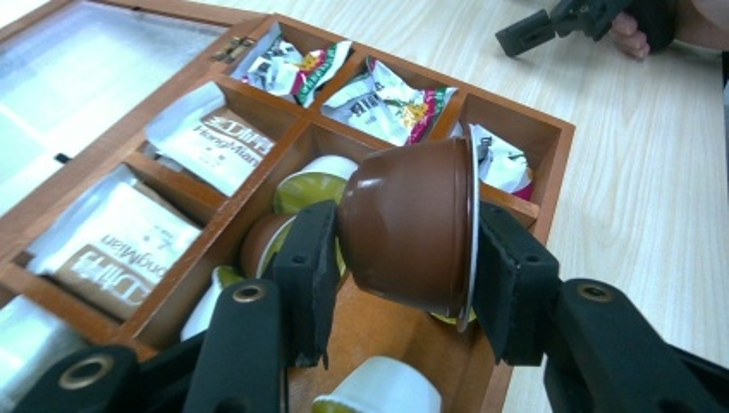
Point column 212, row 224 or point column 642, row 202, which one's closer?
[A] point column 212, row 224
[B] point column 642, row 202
A
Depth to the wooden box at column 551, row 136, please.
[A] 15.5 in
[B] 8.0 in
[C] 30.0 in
B
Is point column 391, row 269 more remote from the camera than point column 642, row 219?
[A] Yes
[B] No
B
